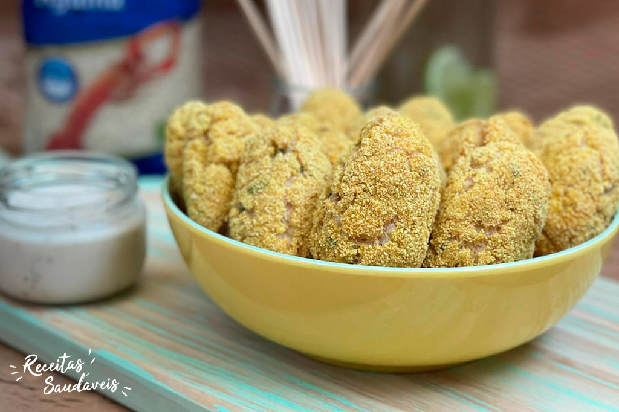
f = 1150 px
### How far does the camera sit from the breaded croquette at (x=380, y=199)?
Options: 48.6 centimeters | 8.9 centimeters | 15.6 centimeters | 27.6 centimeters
48.6 centimeters

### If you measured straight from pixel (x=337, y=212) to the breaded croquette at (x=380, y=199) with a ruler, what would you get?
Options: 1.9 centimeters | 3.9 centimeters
1.9 centimeters

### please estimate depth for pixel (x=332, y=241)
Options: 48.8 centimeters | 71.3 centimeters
48.8 centimeters

